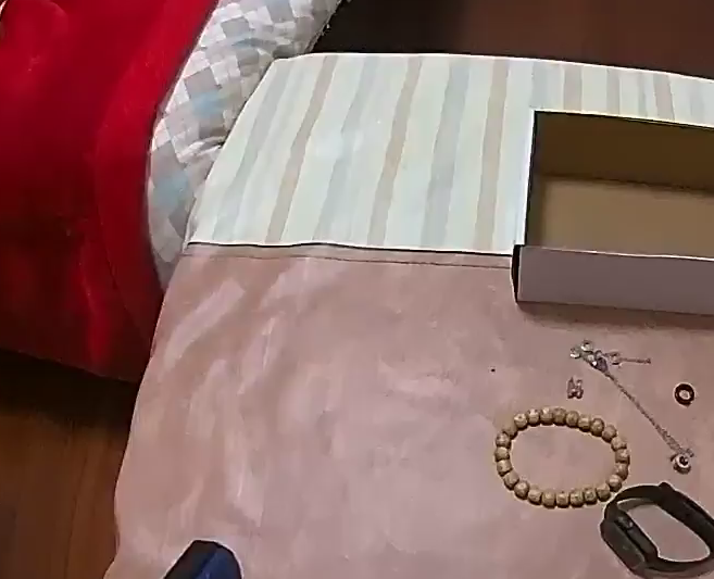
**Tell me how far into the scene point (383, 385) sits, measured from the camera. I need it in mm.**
439

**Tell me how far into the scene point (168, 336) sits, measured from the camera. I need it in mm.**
490

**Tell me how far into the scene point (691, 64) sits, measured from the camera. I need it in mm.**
1153

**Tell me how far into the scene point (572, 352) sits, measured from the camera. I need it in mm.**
424

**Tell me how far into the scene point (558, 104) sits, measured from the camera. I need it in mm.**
538

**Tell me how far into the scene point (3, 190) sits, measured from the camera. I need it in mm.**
582

